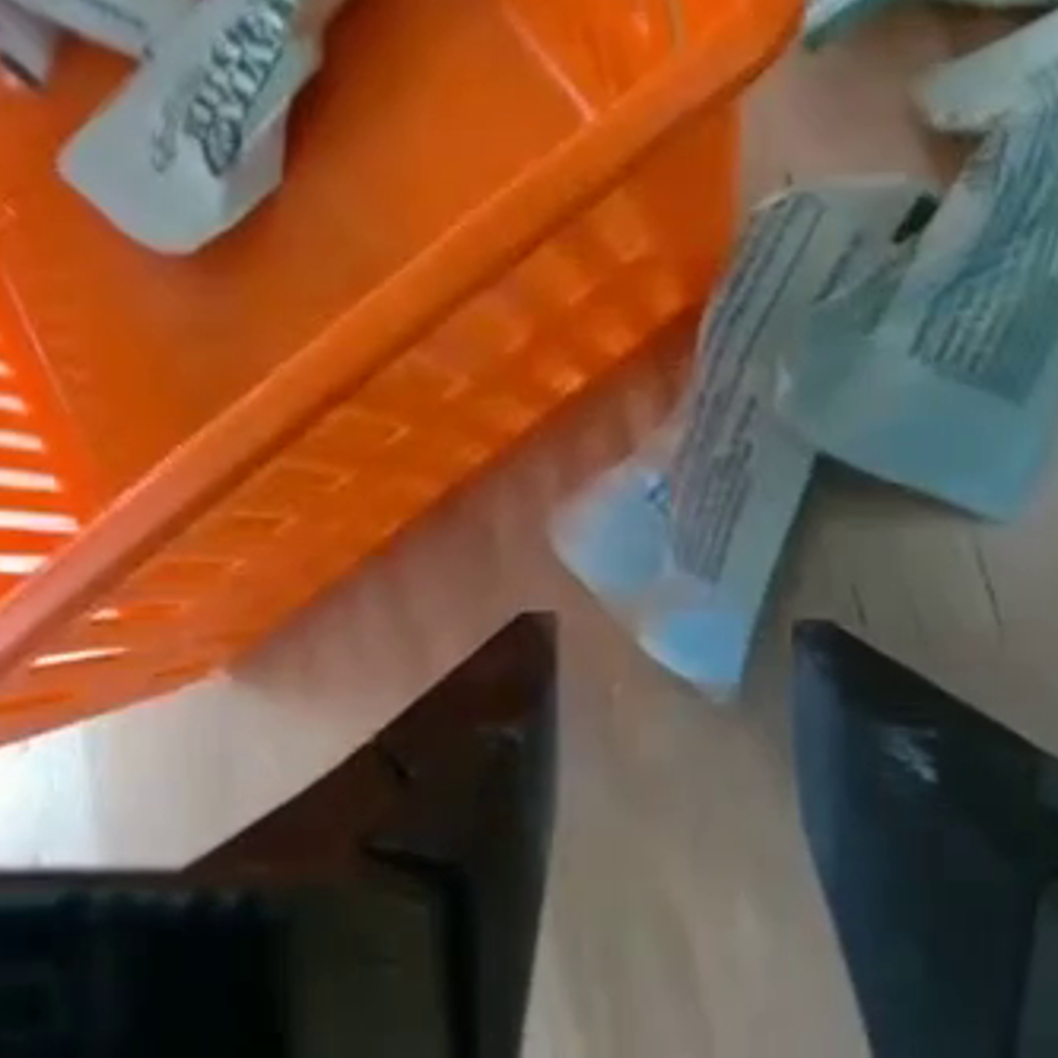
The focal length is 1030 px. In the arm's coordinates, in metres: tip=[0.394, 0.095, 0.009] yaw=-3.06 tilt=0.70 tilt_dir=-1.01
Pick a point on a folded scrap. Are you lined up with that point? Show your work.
Folded scrap: at (732, 471)
Going straight down, the gripper lands at: (694, 676)
Error right in the image ≈ 0.006 m
Error up in the image ≈ 0.022 m
Image right, in the arm's axes = (cos(yaw), sin(yaw)) = (cos(-3.06), sin(-3.06)) = (-0.997, -0.082)
Image up, in the arm's axes = (-sin(yaw), cos(yaw)) = (0.082, -0.997)
Move = error right · image right + error up · image up = 0.006 · (-0.997, -0.082) + 0.022 · (0.082, -0.997) = (-0.004, -0.022) m
Target = tip + move = (0.394, 0.095) + (-0.004, -0.022) = (0.390, 0.073) m
Length of the move = √((-0.004)² + (-0.022)²) = 0.022 m
Lined up (within 0.02 m)? 0.022 ≥ 0.02, so no
